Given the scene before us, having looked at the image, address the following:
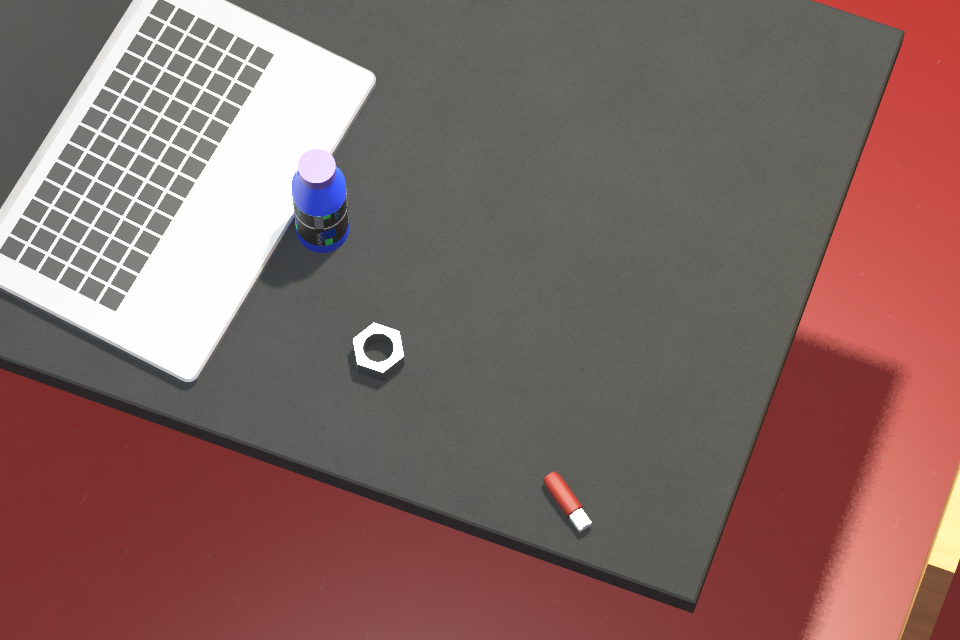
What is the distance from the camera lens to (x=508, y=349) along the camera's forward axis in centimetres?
308.0

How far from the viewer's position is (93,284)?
308.6 centimetres

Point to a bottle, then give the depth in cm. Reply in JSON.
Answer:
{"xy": [320, 202], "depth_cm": 302.2}

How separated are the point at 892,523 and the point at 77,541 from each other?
0.790m

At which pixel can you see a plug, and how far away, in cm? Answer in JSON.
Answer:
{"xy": [566, 501], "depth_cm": 301.6}

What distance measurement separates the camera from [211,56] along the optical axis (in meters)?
3.162

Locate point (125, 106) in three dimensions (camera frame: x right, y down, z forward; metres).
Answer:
(-0.295, -0.178, 3.145)

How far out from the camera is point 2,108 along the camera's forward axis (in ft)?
10.123

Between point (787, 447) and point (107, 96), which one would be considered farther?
point (787, 447)

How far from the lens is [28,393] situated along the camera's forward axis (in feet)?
12.184

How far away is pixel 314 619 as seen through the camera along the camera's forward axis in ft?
11.904

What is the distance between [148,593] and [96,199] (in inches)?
25.07

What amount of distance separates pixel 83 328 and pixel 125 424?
2.084 ft

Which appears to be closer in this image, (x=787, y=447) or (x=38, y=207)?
(x=38, y=207)

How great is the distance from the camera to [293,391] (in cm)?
306.6

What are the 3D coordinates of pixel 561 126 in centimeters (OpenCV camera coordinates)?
(6.8, -16.1, 315.3)

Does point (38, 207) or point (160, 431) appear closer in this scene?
point (38, 207)

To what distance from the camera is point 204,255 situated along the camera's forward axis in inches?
121.93

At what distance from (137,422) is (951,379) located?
2.628ft
